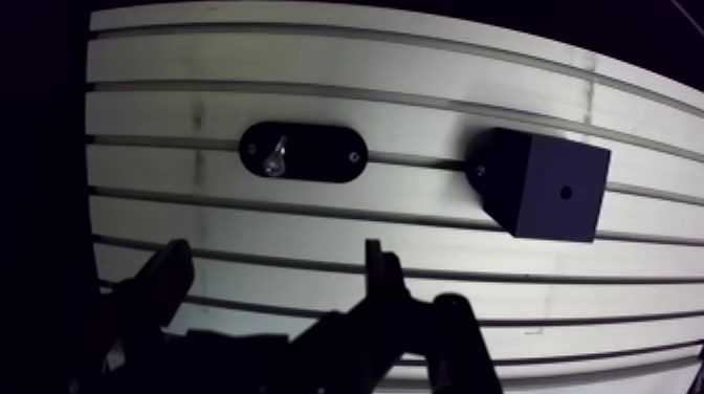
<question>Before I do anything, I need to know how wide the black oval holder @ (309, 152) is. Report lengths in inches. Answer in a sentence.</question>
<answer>The physical width of the black oval holder @ (309, 152) comes out to 1.7 in.</answer>
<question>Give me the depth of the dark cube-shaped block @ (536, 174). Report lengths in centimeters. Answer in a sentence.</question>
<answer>The distance from the camera to the dark cube-shaped block @ (536, 174) is 26.0 cm.</answer>
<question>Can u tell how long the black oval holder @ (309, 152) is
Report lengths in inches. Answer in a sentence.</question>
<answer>The physical length of the black oval holder @ (309, 152) comes to roughly 4.1 in.</answer>
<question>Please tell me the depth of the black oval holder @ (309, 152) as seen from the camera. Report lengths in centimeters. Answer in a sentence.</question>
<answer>Looking through the camera, the black oval holder @ (309, 152) is about 31.2 cm away.</answer>
